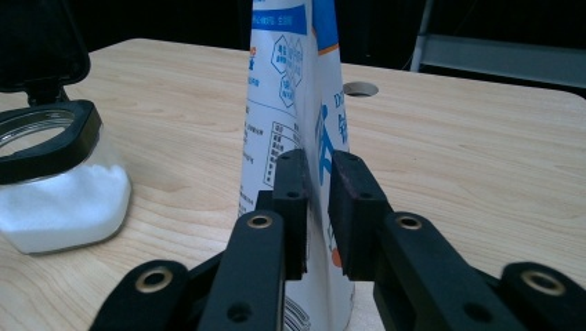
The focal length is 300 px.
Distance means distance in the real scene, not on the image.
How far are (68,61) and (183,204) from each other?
0.134 meters

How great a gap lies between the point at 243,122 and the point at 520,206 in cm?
27.0

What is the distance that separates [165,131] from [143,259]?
0.175m

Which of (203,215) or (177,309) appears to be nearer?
(177,309)

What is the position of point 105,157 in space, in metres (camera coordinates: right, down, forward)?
(-0.148, -0.007, 0.237)

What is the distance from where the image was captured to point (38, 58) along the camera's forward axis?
0.211 m

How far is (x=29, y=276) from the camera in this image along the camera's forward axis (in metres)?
0.197

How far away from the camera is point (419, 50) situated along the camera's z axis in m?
1.458

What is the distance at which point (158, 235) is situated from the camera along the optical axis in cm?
21.9

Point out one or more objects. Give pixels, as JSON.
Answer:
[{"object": "blue-and-white pouch", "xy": [297, 104]}]

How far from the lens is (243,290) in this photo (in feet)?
0.171

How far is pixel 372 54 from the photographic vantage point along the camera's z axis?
5.186 feet

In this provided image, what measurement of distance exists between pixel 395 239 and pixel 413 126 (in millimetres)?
281

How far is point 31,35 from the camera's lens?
0.673ft

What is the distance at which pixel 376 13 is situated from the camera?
144.7 centimetres

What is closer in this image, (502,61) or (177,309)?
(177,309)

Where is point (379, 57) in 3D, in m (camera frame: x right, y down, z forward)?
(0.478, -0.598, 1.632)

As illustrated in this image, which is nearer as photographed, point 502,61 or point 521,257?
point 521,257
